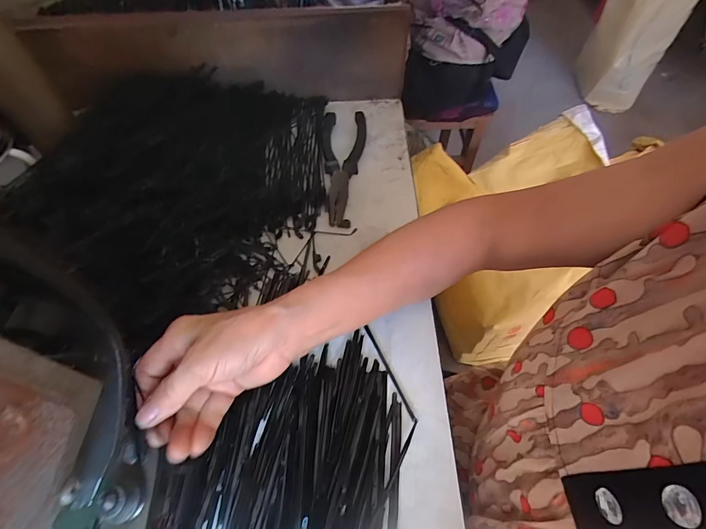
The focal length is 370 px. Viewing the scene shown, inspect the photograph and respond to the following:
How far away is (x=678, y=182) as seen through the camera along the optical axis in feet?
0.66

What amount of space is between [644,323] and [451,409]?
30.4 cm

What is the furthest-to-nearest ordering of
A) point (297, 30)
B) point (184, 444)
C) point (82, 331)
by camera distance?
point (297, 30), point (184, 444), point (82, 331)

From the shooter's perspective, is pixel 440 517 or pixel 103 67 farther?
pixel 103 67

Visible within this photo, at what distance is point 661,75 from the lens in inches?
68.45

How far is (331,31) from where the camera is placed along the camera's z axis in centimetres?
47.1

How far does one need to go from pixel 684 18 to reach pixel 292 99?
72.38 inches

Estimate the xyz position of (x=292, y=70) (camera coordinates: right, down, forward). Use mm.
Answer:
(-83, -265, 506)

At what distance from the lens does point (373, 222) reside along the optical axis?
420 millimetres

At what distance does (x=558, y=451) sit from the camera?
219mm

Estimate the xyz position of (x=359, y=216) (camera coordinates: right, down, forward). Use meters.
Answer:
(0.008, -0.055, 0.422)

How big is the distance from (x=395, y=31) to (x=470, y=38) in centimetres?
44.4

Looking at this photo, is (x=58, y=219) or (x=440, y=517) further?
(x=58, y=219)

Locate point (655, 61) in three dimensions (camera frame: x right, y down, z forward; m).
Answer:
(1.287, -0.865, 1.577)

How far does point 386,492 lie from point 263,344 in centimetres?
14.3

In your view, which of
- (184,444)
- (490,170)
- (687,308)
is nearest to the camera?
(687,308)

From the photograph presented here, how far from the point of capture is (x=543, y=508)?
0.717 ft

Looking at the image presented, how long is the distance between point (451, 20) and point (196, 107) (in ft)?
1.97

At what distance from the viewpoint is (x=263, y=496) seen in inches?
10.65

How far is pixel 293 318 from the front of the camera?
10.20 inches

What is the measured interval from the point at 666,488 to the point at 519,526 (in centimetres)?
9.6

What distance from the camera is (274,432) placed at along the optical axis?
0.30 metres

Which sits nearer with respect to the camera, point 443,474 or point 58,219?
point 443,474
